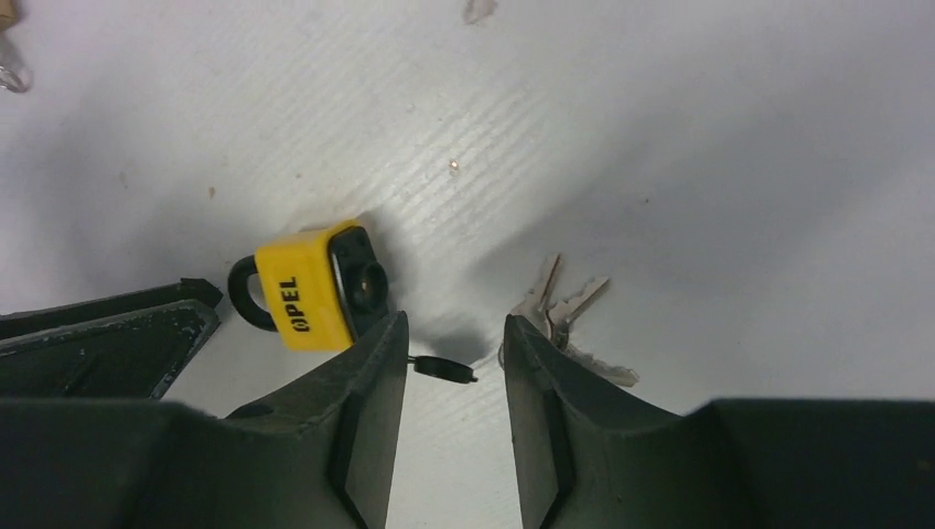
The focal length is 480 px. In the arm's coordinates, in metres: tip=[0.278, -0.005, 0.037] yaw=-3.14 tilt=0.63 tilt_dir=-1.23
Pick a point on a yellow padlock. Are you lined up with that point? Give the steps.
Yellow padlock: at (320, 270)
Going straight down, the gripper lands at: (479, 284)
Error right in the picture ≈ -0.051 m
Error up in the picture ≈ 0.010 m
Picture right, in the arm's axes = (cos(yaw), sin(yaw)) = (cos(-3.14), sin(-3.14)) = (-1.000, -0.002)
Picture up, in the arm's axes = (-sin(yaw), cos(yaw)) = (0.002, -1.000)
Move = error right * picture right + error up * picture up = -0.051 * (-1.000, -0.002) + 0.010 * (0.002, -1.000) = (0.051, -0.010) m
Target = tip + move = (0.278, -0.005) + (0.051, -0.010) = (0.329, -0.015) m
Distance to move = sqrt(0.051^2 + (-0.010)^2) = 0.052 m
Lined up (within 0.02 m)? 0.052 >= 0.02, so no
